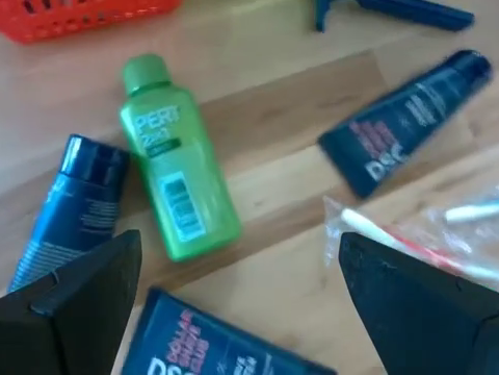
- Does nudging the navy tube at [405, 123] on its right side, as the camera sees it, move it closer or farther, relative to the green mini bottle at [177, 156]?
- Closer.
- To set a sponge in the same half of the image as the navy tube at [405, 123], should the robot put it in the left or right half?
- Right.
